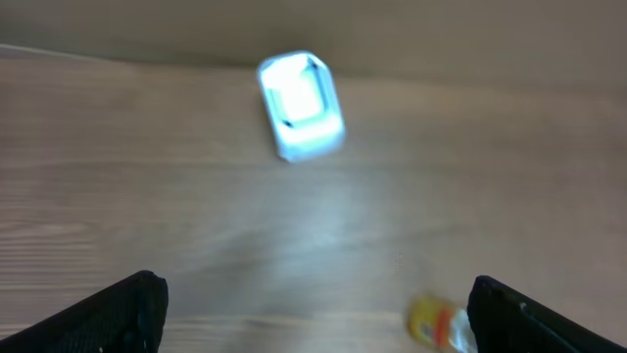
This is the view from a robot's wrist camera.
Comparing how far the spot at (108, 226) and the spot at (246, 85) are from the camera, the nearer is the spot at (108, 226).
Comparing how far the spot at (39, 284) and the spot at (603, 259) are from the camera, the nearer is the spot at (39, 284).
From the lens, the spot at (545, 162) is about 532 mm away.
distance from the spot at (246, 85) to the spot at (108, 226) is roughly 282 mm
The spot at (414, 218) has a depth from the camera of 479 mm.
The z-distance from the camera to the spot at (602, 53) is 509 mm.
